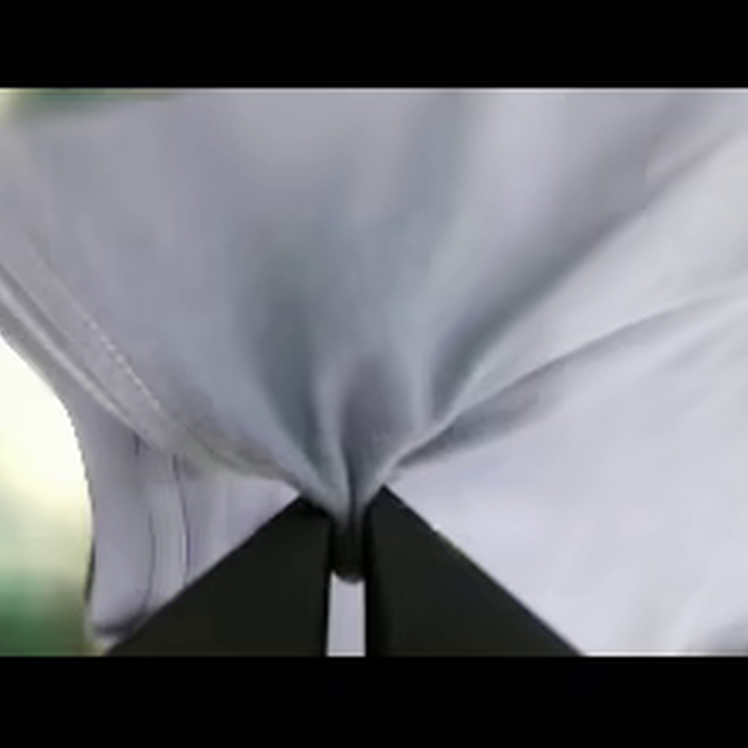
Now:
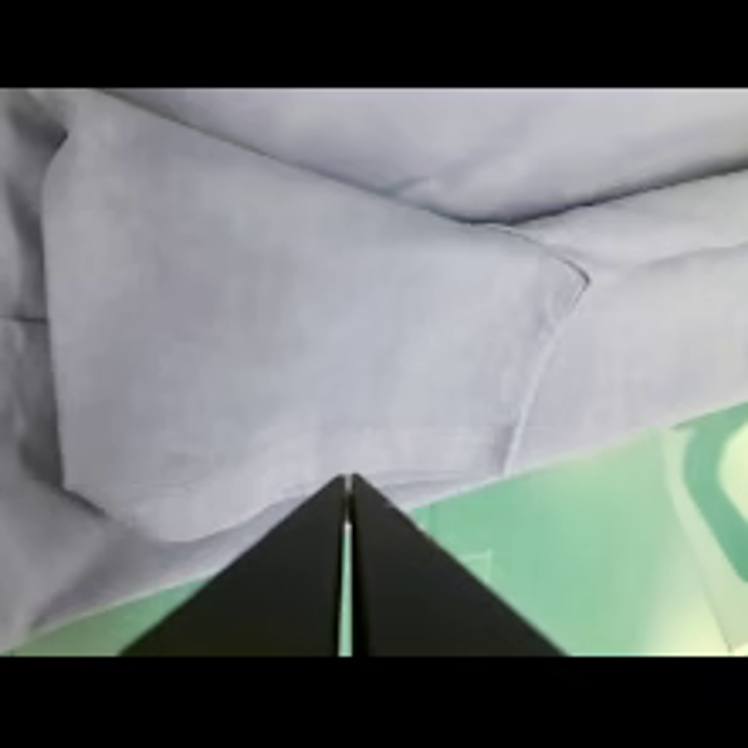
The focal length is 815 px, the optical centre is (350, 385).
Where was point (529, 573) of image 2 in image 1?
out of view
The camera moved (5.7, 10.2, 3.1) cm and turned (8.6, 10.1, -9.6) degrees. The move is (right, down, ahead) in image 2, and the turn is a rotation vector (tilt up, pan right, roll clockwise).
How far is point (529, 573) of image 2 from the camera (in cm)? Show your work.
Match in image 1: out of view, so can't triangulate
Depth ≈ 39.6 cm
